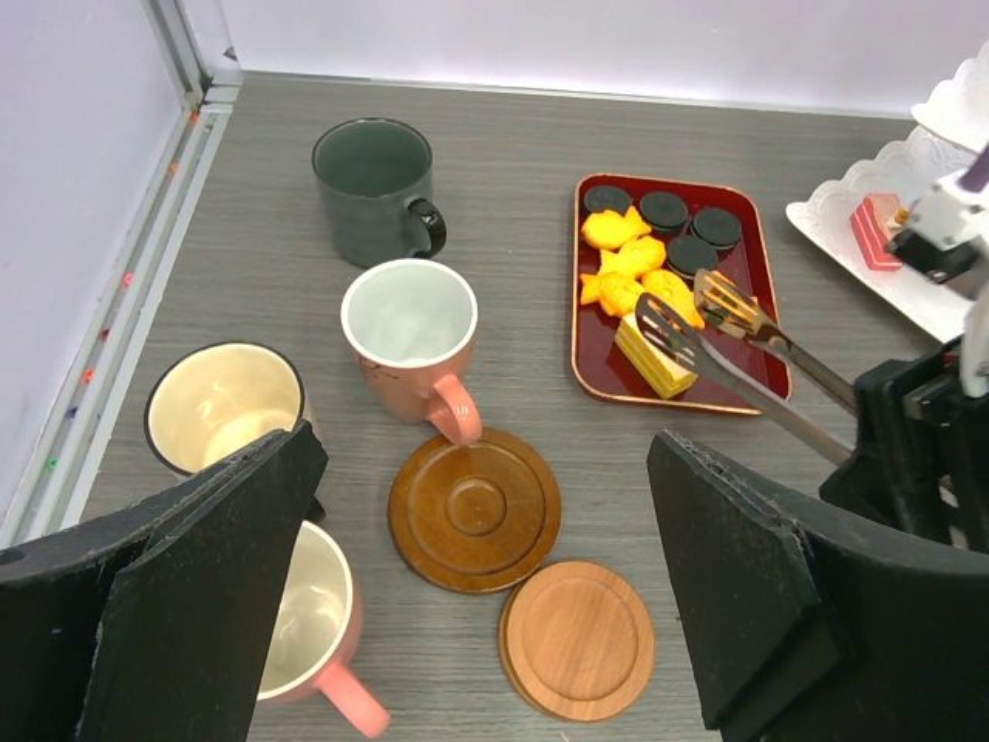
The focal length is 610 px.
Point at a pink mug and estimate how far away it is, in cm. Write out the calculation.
Pixel: (407, 309)
Edges: (406, 258), (413, 421)
Apparent size = √((413 − 406)² + (421 − 258)²) = 163 px
True size ≈ 10.9 cm
Depth = focal length × true size ÷ apparent size = 610 × 10.9 ÷ 163 = 40.8 cm
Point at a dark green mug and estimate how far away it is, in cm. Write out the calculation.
Pixel: (373, 163)
Edges: (324, 201), (430, 181)
Apparent size = √((430 − 324)² + (201 − 181)²) = 108 px
True size ≈ 8.1 cm
Depth = focal length × true size ÷ apparent size = 610 × 8.1 ÷ 108 = 45.8 cm
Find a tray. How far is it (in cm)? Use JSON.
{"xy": [606, 374], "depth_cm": 46.6}
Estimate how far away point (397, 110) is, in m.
0.621
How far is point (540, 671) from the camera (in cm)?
34.7
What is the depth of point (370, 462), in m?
0.419
